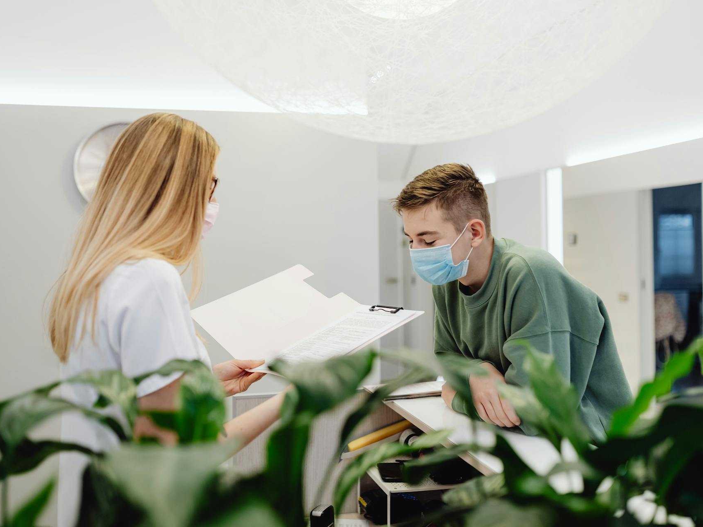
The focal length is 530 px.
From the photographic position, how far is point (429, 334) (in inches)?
171

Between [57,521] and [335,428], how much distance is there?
811 millimetres

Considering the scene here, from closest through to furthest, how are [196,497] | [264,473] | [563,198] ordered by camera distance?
[196,497], [264,473], [563,198]

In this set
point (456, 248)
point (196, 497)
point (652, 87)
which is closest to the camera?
point (196, 497)

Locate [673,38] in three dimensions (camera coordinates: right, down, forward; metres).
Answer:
(1.22, -0.85, 2.00)

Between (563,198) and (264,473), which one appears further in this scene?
(563,198)

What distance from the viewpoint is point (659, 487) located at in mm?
381

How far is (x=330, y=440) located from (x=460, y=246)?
84 centimetres

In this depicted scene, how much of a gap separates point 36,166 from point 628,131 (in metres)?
2.49

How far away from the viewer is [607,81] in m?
2.30

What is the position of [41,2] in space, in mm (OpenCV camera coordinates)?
(-1241, -1048, 2141)

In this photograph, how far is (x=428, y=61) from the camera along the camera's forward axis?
0.86 metres

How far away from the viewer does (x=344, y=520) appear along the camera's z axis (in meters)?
1.57

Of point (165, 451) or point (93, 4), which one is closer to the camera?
point (165, 451)

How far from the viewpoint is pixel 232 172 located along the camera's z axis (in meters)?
2.36

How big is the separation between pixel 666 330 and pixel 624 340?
0.67 feet

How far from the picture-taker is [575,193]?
8.36 ft

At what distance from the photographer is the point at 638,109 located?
7.16 ft

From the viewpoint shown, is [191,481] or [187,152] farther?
[187,152]

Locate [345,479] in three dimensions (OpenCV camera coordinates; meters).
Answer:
(0.00, 0.17, 0.41)

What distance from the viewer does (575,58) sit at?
87cm

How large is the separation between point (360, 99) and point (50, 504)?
76 centimetres

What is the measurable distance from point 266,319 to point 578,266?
1860mm
